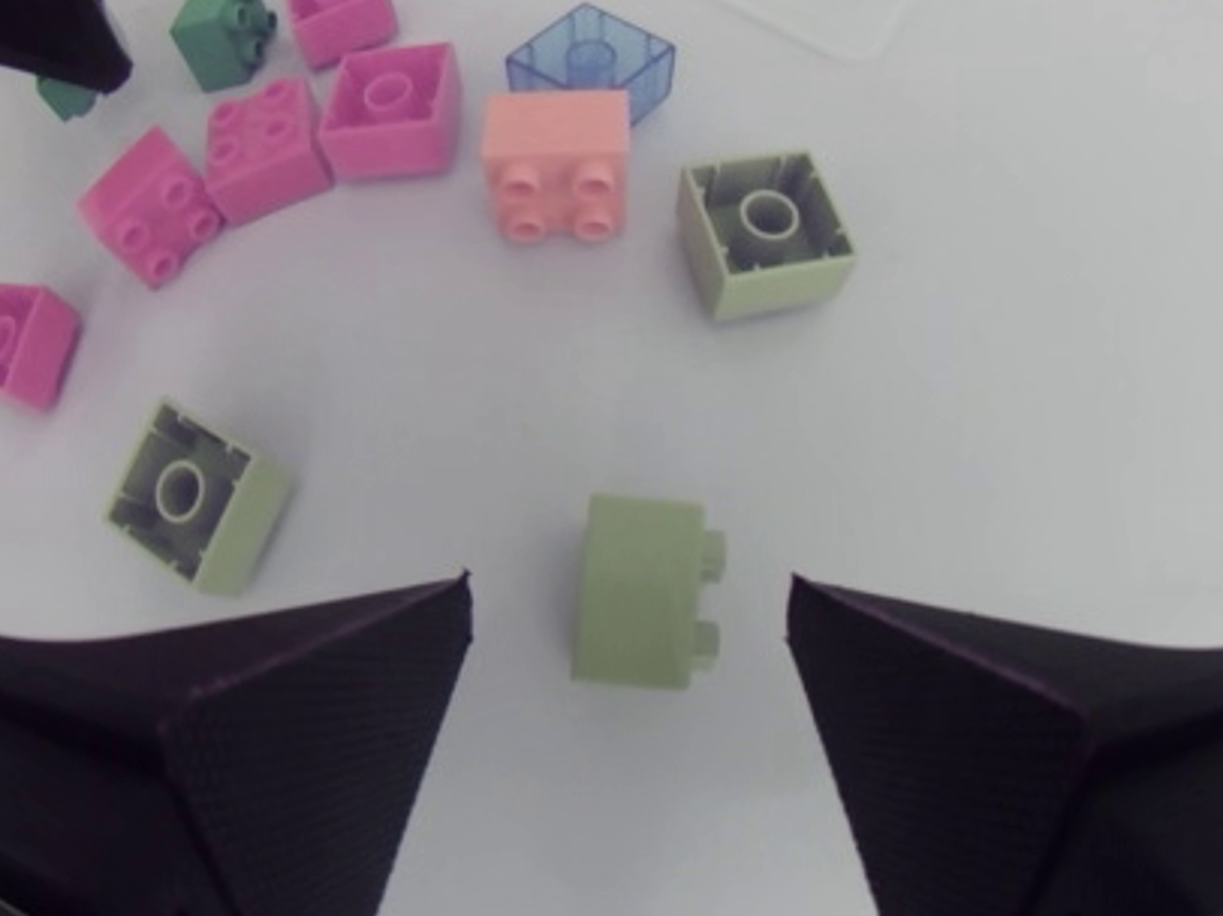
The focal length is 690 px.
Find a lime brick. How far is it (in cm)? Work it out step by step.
Position in the image: (655, 558)
Edges: (642, 688), (659, 502)
Apparent size = √((659 - 642)² + (688 - 502)²) = 187 px
Actual size ≈ 3.1 cm
Distance from the camera = focal length × actual size / apparent size = 690 × 3.1 / 187 = 11.4 cm
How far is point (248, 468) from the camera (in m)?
0.12
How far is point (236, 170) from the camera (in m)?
0.15
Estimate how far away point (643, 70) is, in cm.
15.5
